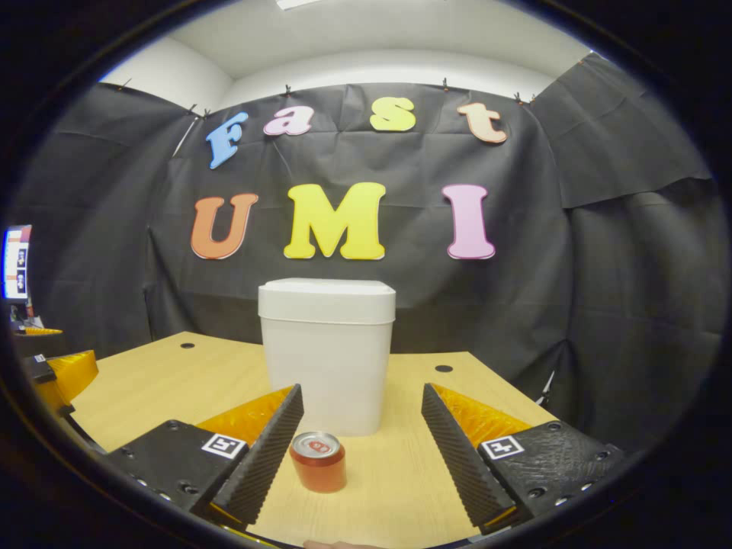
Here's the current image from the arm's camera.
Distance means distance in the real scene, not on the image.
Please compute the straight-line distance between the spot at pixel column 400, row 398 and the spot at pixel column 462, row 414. They're about 46.1 centimetres apart.
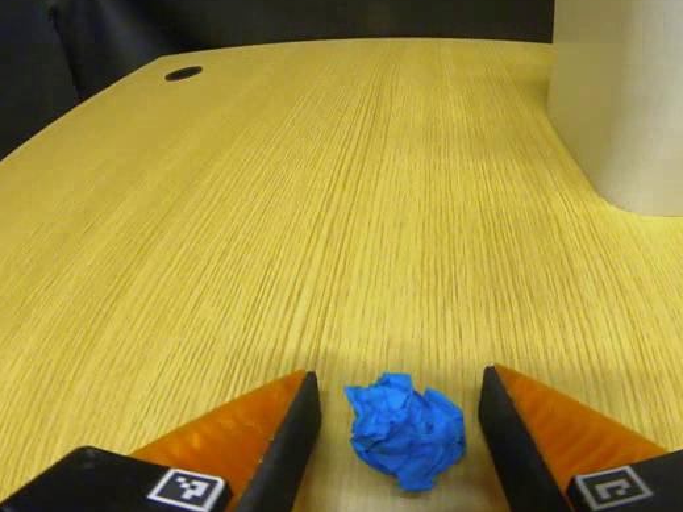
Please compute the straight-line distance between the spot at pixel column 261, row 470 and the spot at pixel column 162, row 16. They're about 80.2 centimetres apart.
